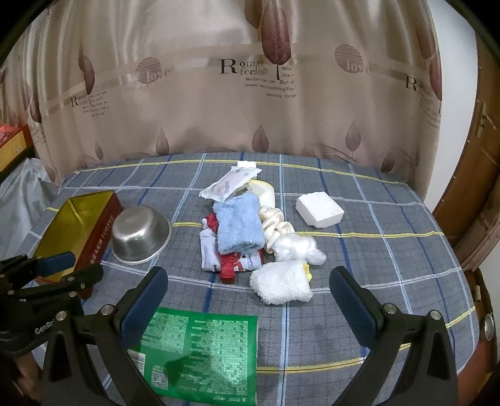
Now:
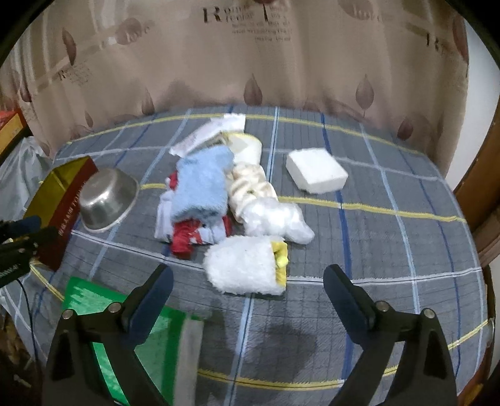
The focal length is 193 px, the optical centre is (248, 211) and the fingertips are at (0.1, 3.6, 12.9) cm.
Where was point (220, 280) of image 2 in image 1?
[269, 294]
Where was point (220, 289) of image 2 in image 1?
[268, 301]
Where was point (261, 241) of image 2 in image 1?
[295, 263]
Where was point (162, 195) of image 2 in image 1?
[200, 232]
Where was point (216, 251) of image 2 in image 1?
[261, 275]
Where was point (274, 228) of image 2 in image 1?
[299, 254]
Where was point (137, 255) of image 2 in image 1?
[185, 283]
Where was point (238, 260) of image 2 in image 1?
[281, 278]
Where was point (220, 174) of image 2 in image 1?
[257, 216]
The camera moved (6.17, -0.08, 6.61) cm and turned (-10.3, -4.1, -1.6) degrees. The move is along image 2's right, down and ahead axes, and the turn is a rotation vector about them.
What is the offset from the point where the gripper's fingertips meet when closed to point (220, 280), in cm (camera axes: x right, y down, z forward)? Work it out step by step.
Same point in image 1: (269, 294)
Lens distortion: small
With the camera's turn undone = (269, 294) rotated by (10.3, 4.1, 1.6) degrees = (280, 257)
Shift in x = 280 - 220 = 60 px
Pixels from centre = 280 - 248 = 32 px
Depth = (focal length * move right - pixels from centre * move ahead) / shift = (193 * 6.17 - 32 * 6.61) / 60 = (1190.81 - 211.52) / 60 = 979.29 / 60 = 16.3 cm
Right of the camera ≈ -2.5 cm
Down from the camera ≈ 6.2 cm
Offset = (right, down, depth) - fingertips = (-2.5, 6.2, 16.3) - (0.1, 3.6, 12.9) = (-2.6, 2.6, 3.4) cm
Between the fingers? no
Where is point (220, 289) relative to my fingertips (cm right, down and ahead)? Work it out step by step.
Same point in image 1: (268, 301)
Lens distortion: small
With the camera's turn undone = (268, 301) rotated by (10.3, 4.1, 1.6) degrees = (278, 263)
Shift in x = 278 - 220 = 58 px
Pixels from centre = 278 - 248 = 30 px
Depth = (focal length * move right - pixels from centre * move ahead) / shift = (193 * 6.17 - 30 * 6.61) / 58 = (1190.81 - 198.3) / 58 = 992.51 / 58 = 17.1 cm
Right of the camera ≈ -2.7 cm
Down from the camera ≈ 7.4 cm
Offset = (right, down, depth) - fingertips = (-2.7, 7.4, 17.1) - (0.1, 3.6, 12.9) = (-2.8, 3.8, 4.2) cm
Between the fingers? no
